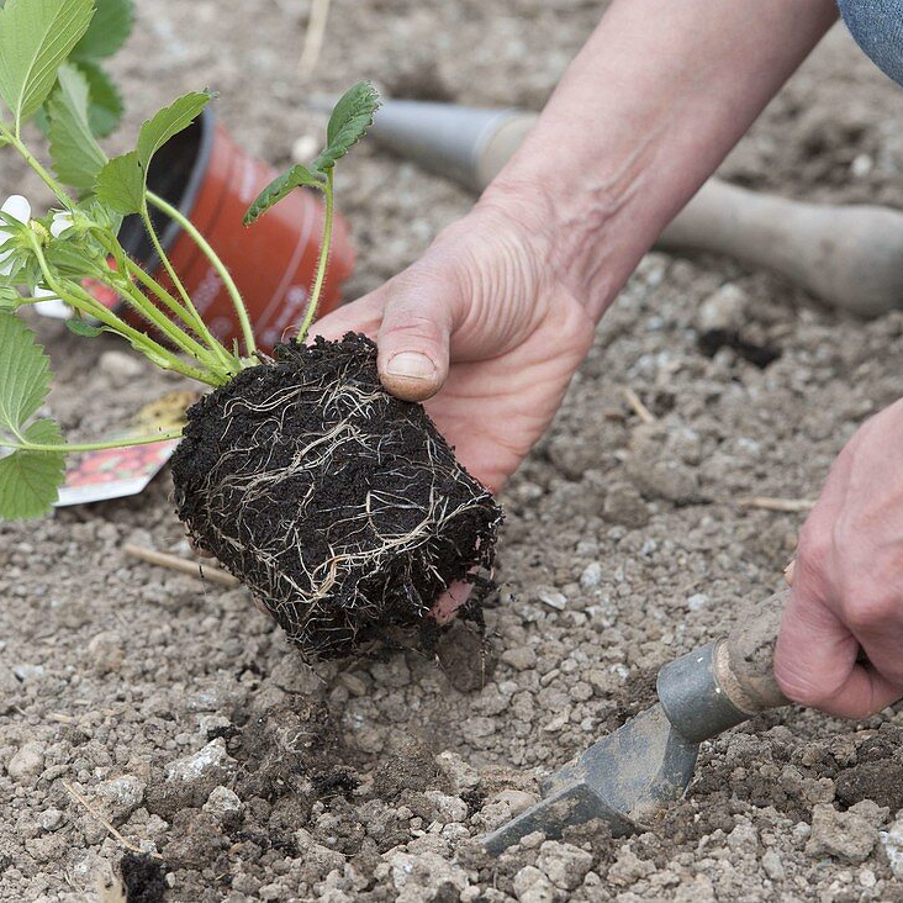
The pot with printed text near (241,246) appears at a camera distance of twenty-four inches.
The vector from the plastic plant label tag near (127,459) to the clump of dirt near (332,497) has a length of five inches.
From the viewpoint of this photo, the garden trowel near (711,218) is twenty-six inches away.
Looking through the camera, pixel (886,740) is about eighteen inches away.
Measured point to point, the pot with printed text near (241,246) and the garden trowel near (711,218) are six inches apart.
